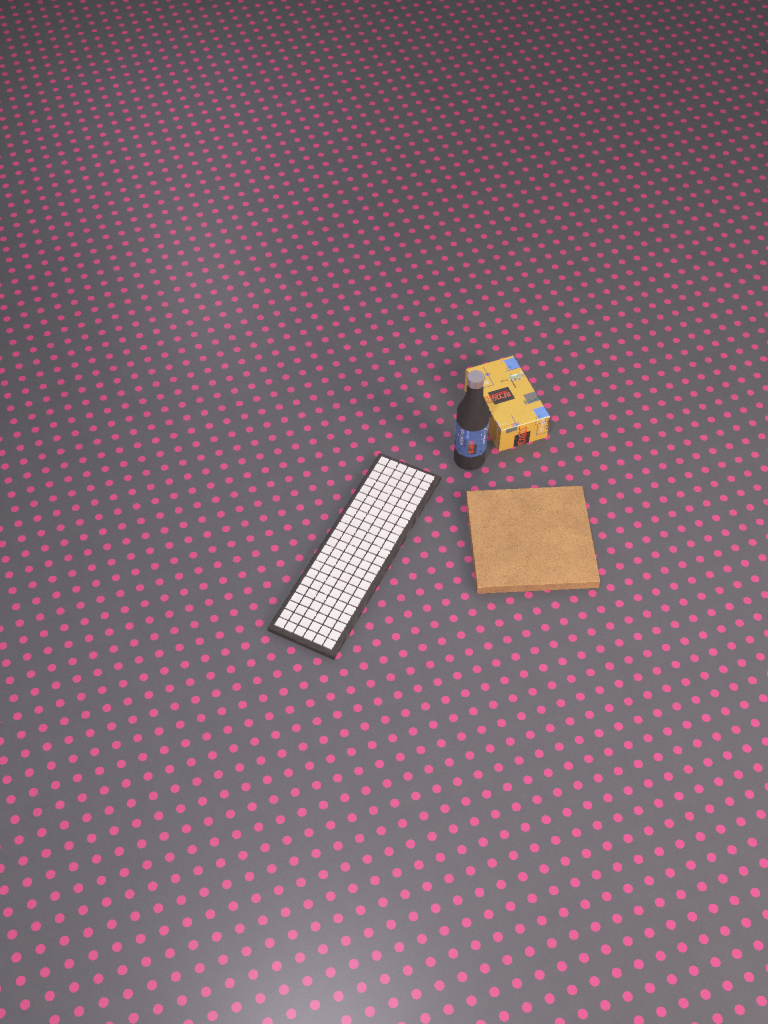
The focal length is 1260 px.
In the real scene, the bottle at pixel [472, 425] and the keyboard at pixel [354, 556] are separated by 0.32 m, point to point.
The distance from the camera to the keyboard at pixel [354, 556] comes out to 2.26 m.
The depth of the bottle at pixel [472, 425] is 2.29 m.
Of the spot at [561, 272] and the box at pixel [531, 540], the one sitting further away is the spot at [561, 272].
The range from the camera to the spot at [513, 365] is 2.47 m.
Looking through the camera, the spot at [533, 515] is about 2.30 m away.
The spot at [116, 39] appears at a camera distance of 3.23 m.
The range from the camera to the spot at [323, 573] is 2.24 m.
